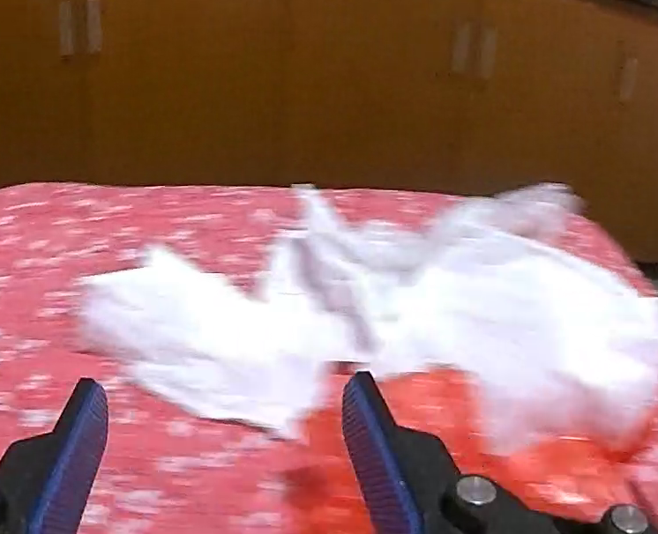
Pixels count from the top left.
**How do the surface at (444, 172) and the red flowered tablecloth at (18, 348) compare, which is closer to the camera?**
the red flowered tablecloth at (18, 348)

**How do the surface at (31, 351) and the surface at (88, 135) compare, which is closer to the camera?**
the surface at (31, 351)

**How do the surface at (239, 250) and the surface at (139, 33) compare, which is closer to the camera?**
the surface at (239, 250)

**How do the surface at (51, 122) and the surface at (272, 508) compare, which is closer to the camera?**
the surface at (272, 508)

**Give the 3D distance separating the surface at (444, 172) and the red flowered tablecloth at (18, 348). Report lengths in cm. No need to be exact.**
approximately 100 centimetres

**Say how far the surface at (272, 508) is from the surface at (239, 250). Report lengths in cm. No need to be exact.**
approximately 19 centimetres

